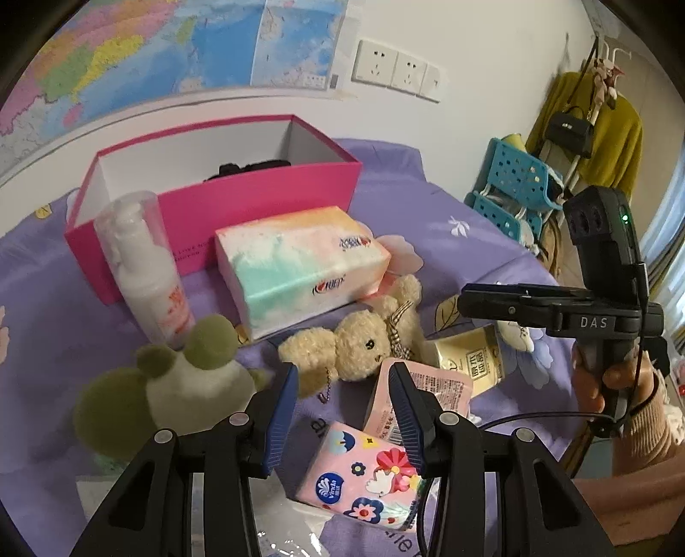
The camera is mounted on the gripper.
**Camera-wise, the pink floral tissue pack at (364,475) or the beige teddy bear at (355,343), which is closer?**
The pink floral tissue pack

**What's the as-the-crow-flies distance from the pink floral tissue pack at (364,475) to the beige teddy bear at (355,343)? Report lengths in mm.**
81 millimetres

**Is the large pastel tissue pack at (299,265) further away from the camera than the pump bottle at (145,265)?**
Yes

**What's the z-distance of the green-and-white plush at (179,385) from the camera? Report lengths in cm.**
11.2 centimetres

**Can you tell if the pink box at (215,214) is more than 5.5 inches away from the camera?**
Yes

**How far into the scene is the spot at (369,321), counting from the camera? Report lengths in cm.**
17.0 centimetres

